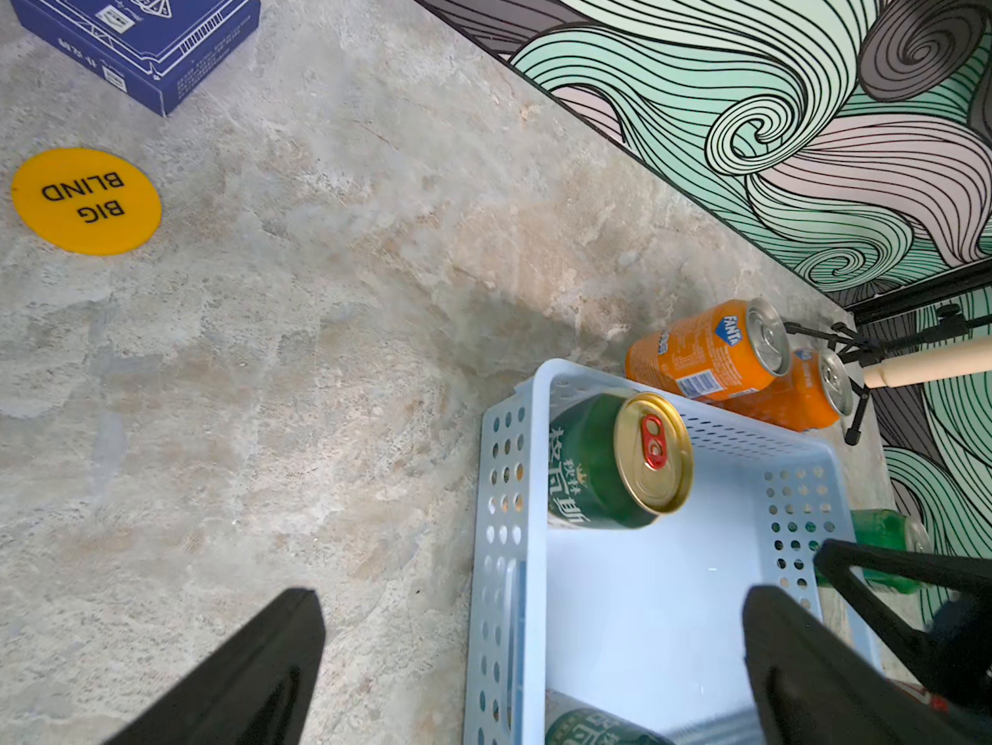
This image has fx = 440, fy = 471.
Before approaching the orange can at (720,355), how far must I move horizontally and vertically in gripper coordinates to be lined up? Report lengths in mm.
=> Move 133 millimetres right and 49 millimetres down.
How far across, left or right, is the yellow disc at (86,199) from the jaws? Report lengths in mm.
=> From here, 204 millimetres left.
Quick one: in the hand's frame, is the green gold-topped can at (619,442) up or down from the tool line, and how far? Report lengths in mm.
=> Go 34 millimetres down.
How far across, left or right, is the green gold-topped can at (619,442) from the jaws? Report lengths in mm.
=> From here, 40 millimetres right.
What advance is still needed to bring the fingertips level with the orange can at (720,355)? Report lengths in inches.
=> Approx. 8.4 inches.
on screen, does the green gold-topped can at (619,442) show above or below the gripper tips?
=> In the image, the green gold-topped can at (619,442) is above the gripper tips.
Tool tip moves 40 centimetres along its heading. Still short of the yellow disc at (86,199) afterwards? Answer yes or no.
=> No
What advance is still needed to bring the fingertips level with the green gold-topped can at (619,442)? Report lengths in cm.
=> 10.0 centimetres in the pointing direction.
